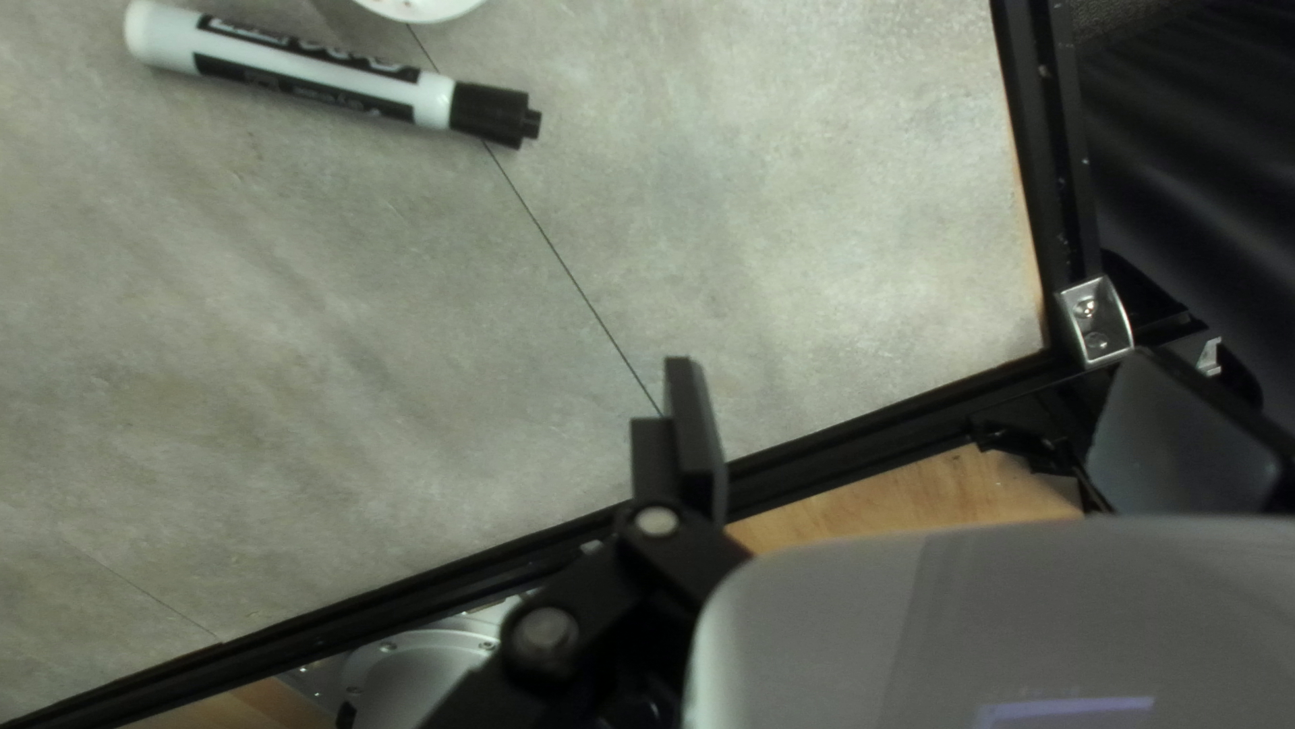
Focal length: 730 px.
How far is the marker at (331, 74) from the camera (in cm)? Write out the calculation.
Physical size ≈ 1.5 cm
Opposite edges: (324, 102), (338, 49)
Size in the image = √((338 - 324)² + (102 - 49)²) = 55 px
Depth = focal length × physical size / size in the image = 730 × 1.5 / 55 = 19.9 cm
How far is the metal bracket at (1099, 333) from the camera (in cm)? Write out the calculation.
Physical size ≈ 3.4 cm
Opposite edges: (1080, 283), (1110, 362)
Size in the image = √((1110 - 1080)² + (362 - 283)²) = 85 px
Depth = focal length × physical size / size in the image = 730 × 3.4 / 85 = 29.2 cm
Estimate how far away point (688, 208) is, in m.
0.26
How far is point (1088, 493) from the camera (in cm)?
27.2
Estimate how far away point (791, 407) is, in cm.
31.1
